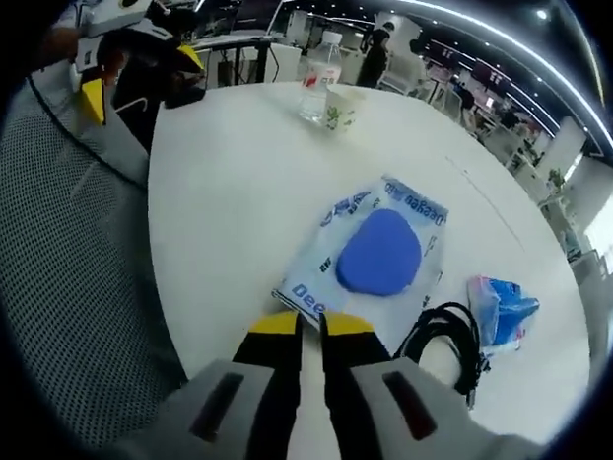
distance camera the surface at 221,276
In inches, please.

6.2 inches

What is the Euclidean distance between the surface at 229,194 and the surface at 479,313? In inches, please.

12.2 inches

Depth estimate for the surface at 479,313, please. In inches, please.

6.2 inches

